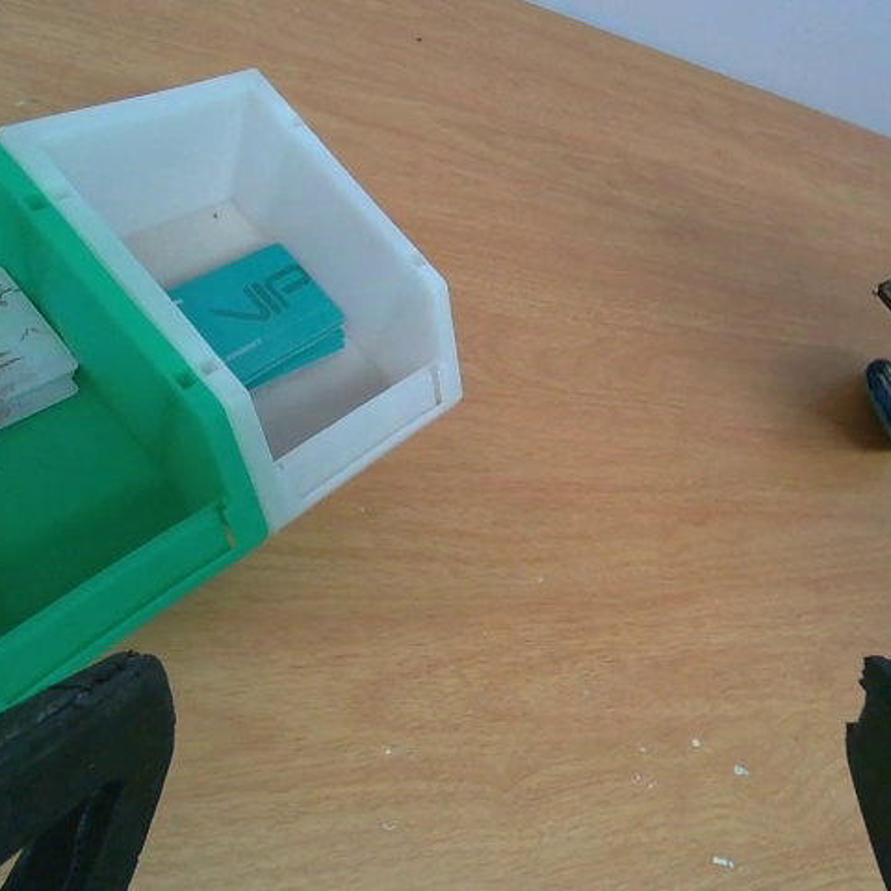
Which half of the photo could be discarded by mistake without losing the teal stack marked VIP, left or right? Right.
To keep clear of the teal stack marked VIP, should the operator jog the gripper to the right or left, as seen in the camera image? Right.
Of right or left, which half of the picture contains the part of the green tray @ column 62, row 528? Left.
